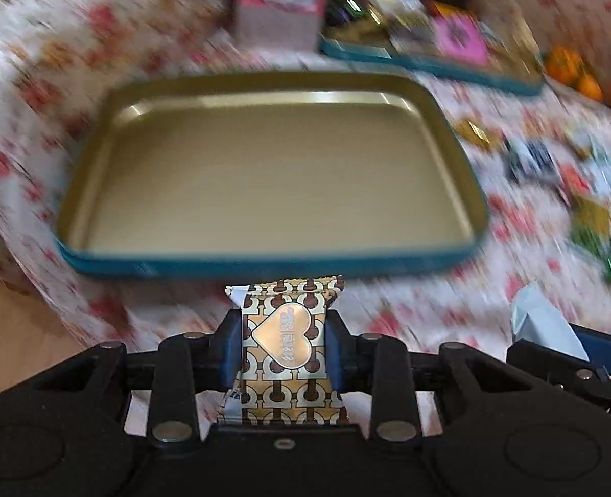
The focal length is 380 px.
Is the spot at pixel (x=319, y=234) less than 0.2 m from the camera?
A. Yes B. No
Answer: B
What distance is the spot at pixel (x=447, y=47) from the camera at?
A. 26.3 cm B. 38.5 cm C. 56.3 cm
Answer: B
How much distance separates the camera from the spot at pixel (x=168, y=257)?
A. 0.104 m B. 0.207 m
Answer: B
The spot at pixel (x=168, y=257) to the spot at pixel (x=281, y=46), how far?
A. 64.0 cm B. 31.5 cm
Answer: B
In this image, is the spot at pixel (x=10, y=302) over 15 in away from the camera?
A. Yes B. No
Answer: A
